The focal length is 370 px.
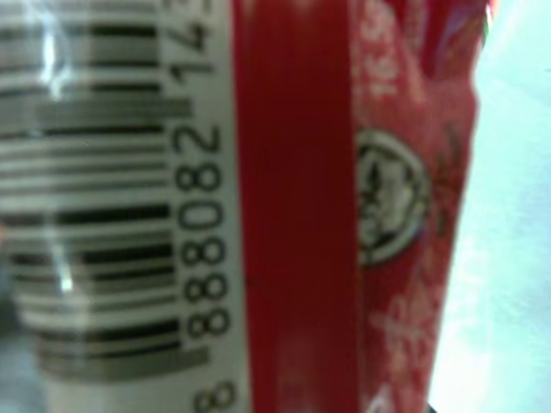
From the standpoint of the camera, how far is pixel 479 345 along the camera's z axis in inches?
4.62

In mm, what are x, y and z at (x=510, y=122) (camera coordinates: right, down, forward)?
(77, -28, 122)

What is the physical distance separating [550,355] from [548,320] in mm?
11

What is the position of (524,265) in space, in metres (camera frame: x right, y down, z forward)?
(0.080, 0.019, 0.119)

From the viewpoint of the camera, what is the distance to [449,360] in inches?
4.61

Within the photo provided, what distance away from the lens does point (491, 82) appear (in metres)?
0.123

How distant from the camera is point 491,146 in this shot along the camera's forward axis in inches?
4.78

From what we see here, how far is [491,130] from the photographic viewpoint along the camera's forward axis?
0.399 feet

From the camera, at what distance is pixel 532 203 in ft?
0.397

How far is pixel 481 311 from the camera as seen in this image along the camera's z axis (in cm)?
11.8

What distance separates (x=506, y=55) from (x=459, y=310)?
0.086 meters

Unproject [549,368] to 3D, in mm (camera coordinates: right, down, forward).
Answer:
(87, 52, 118)

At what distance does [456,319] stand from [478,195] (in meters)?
0.040

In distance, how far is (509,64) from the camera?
0.406 ft

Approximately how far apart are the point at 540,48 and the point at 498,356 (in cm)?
10.2

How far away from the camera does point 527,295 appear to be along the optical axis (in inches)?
4.68

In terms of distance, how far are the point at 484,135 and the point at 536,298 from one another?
0.181 ft
